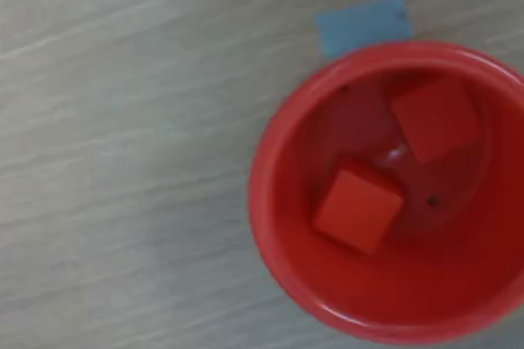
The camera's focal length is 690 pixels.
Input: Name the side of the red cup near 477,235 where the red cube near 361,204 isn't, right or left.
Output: right
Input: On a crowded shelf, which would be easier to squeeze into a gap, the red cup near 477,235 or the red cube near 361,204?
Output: the red cube
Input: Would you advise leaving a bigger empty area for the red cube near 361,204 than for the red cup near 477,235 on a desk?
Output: no
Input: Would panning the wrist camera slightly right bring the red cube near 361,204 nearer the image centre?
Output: yes
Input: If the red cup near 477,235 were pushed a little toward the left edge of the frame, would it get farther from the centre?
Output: no
